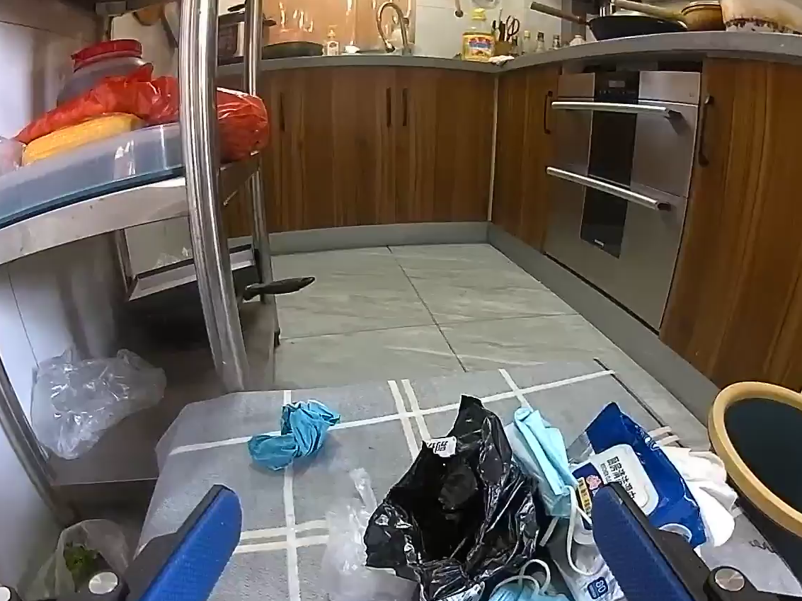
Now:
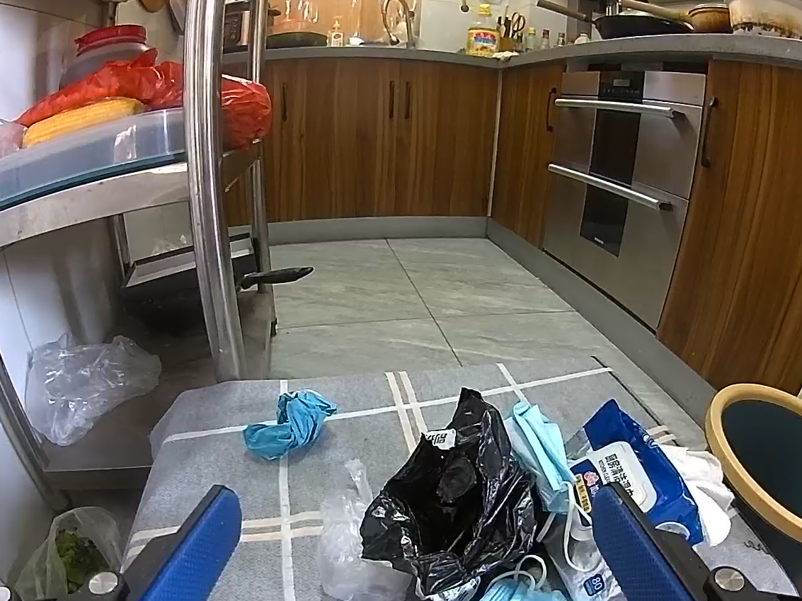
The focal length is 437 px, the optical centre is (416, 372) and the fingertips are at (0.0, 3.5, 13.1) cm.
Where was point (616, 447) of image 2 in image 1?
[618, 450]
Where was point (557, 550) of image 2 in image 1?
[560, 554]
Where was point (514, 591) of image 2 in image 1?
[518, 596]
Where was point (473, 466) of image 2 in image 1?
[474, 473]
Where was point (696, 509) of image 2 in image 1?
[698, 510]
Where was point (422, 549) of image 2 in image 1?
[426, 556]
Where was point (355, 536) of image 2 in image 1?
[360, 544]
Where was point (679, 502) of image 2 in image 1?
[681, 503]
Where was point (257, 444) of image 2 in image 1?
[262, 455]
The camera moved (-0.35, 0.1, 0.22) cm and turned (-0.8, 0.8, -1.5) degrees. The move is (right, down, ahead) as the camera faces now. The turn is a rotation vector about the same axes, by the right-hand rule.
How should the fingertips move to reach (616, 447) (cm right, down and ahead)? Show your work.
In image 1: (618, 450)
Lens distortion: too large to triangulate
Estimated depth ≈ 30.5 cm
Right of the camera ≈ 15.2 cm
Down from the camera ≈ 5.7 cm
Offset = (right, down, depth) − fingertips = (15.2, 5.7, 30.5) − (0.0, 3.5, 13.1) = (15.2, 2.2, 17.4) cm
Between the fingers? no
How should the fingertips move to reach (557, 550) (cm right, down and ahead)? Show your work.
In image 1: (560, 554)
Lens distortion: too large to triangulate
Estimated depth ≈ 26.2 cm
Right of the camera ≈ 9.3 cm
Down from the camera ≈ 11.8 cm
Offset = (right, down, depth) − fingertips = (9.3, 11.8, 26.2) − (0.0, 3.5, 13.1) = (9.3, 8.3, 13.1) cm
Between the fingers? no
